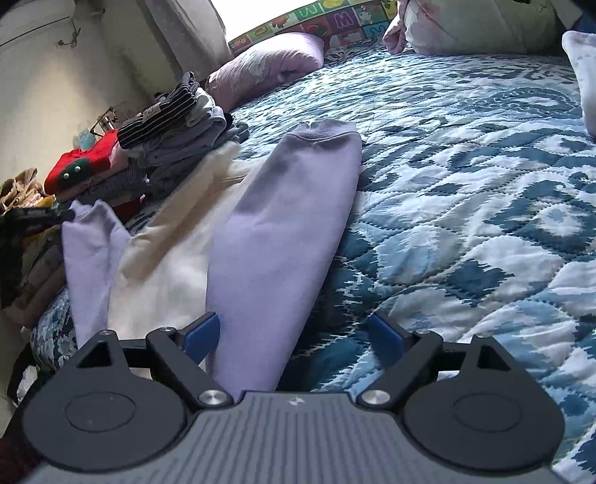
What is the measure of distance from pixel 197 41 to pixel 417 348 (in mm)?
2085

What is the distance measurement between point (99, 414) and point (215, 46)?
204.4 cm

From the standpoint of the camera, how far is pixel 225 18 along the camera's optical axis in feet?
4.343

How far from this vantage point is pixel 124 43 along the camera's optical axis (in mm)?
1478

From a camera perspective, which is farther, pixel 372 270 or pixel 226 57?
pixel 226 57

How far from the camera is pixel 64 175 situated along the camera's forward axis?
434 mm

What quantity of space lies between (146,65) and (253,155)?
212.2cm

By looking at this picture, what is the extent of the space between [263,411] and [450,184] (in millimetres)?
209

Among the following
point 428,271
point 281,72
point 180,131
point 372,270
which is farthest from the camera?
point 281,72

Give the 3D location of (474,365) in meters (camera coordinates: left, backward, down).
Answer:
(-0.053, -0.064, 0.034)

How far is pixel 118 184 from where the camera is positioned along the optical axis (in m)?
0.519

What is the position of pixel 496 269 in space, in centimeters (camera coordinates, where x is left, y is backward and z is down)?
(-11.2, -12.4, 1.0)

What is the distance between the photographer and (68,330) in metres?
0.302

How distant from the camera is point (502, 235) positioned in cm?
13.6

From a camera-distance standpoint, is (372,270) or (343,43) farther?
(343,43)

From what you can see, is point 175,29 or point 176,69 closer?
point 175,29

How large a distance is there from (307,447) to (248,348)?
3.69 inches

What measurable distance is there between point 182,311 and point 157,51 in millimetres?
2248

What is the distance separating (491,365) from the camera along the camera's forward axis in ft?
0.226

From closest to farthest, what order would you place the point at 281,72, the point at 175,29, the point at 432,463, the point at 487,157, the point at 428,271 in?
the point at 432,463
the point at 428,271
the point at 487,157
the point at 281,72
the point at 175,29

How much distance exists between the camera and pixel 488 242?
0.137 m

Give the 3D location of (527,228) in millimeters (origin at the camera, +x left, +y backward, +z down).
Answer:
(-147, -129, -15)

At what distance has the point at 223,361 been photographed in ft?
0.424
